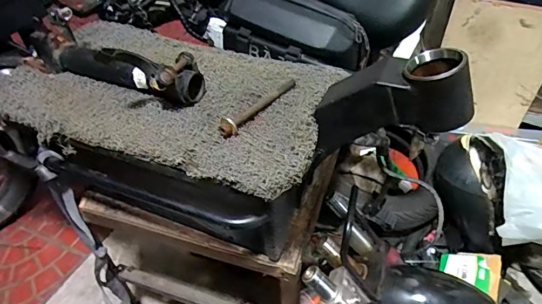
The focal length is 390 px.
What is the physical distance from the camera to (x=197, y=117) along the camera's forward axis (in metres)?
0.444

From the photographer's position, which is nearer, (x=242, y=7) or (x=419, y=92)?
(x=419, y=92)

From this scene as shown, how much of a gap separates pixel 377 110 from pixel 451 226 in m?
0.682

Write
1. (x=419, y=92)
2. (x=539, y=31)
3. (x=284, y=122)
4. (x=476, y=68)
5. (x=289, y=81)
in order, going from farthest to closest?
(x=476, y=68)
(x=539, y=31)
(x=289, y=81)
(x=284, y=122)
(x=419, y=92)

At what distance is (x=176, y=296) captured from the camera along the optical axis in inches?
27.84

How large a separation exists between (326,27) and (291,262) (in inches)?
16.72

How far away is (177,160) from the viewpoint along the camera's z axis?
407mm

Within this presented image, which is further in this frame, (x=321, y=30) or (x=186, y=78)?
(x=321, y=30)

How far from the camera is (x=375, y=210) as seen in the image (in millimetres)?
742

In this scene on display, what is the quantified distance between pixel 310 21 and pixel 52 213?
0.848 m

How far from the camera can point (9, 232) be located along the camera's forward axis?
101.3cm

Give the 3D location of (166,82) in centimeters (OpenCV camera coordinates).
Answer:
(-11.2, -7.4, 42.0)

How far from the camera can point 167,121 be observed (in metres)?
0.439

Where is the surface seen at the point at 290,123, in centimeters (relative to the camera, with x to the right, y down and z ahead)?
(2.1, -3.0, 41.6)

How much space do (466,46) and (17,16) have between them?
0.914m

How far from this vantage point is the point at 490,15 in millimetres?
870

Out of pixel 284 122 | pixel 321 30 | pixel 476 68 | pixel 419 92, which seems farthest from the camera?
pixel 476 68

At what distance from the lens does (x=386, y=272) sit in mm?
577

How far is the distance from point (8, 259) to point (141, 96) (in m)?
0.738

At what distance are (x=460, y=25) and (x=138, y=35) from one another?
72.0 centimetres

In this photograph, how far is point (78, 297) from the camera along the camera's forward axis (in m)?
0.858

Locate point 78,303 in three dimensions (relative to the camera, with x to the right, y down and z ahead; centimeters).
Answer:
(-41.6, 32.6, 85.1)
